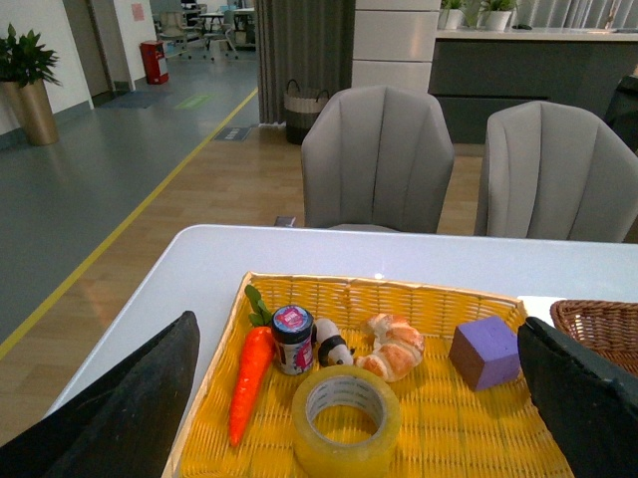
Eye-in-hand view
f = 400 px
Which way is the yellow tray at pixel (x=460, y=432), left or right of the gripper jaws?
It's right for the yellow tray at pixel (x=460, y=432).
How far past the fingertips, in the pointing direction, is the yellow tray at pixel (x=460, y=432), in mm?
Looks like 196 mm.
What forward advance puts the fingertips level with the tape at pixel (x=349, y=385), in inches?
Estimated 8.8 in.
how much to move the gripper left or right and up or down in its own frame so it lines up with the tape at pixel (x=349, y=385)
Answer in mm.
Shift 26 mm right and 285 mm down.
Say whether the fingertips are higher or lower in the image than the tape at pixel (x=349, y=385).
In the image, the fingertips appear higher than the tape at pixel (x=349, y=385).
